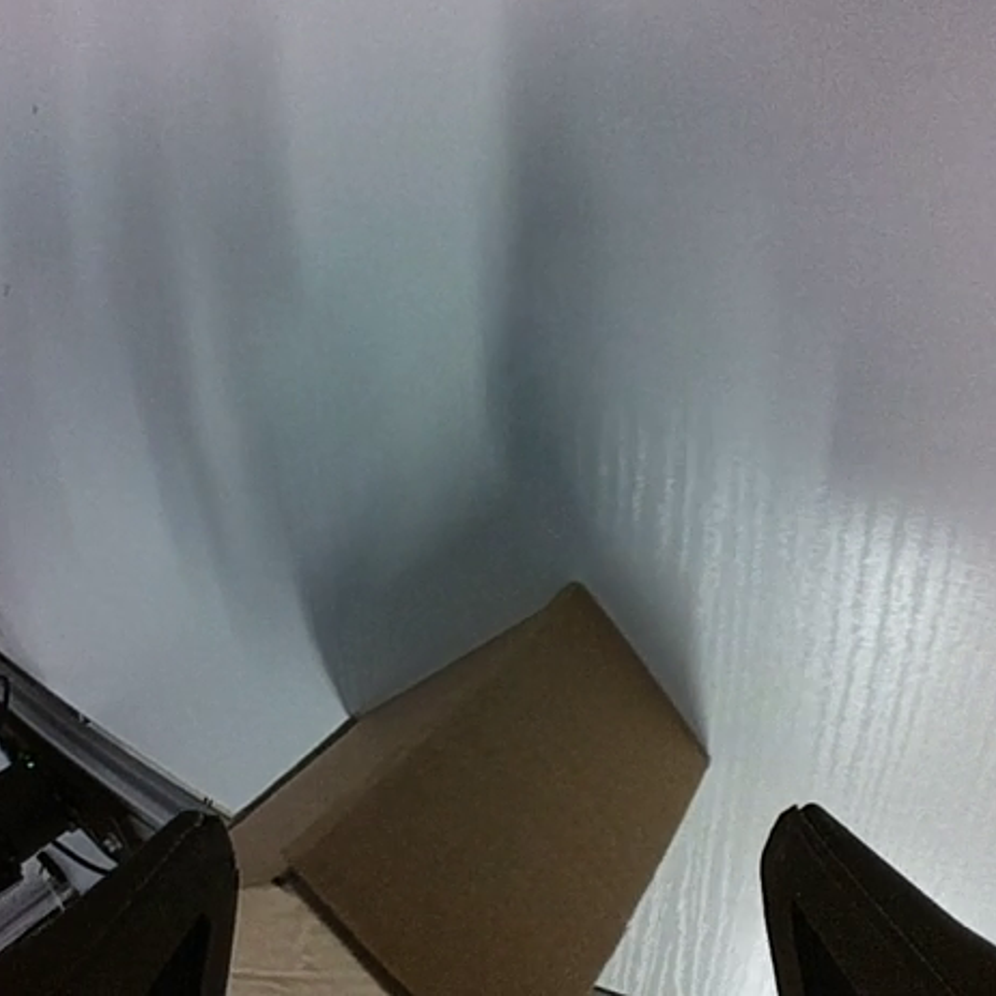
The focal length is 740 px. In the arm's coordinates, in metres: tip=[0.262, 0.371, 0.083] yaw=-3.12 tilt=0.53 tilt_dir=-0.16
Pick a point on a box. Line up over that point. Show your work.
Box: pixel (470, 844)
Where the gripper would land: (688, 590)
Error right in the picture ≈ -0.015 m
Error up in the picture ≈ -0.022 m
Picture right, in the arm's axes = (cos(yaw), sin(yaw)) = (cos(-3.12), sin(-3.12)) = (-1.000, -0.022)
Picture up, in the arm's axes = (-sin(yaw), cos(yaw)) = (0.022, -1.000)
Move = error right × picture right + error up × picture up = -0.015 × (-1.000, -0.022) + (-0.022) × (0.022, -1.000) = (0.015, 0.022) m
Target = tip + move = (0.262, 0.371) + (0.015, 0.022) = (0.277, 0.393) m
Length of the move = √(0.015² + 0.022²) = 0.027 m
Lined up to begin with (within 0.02 m)? 0.027 ≥ 0.02, so no
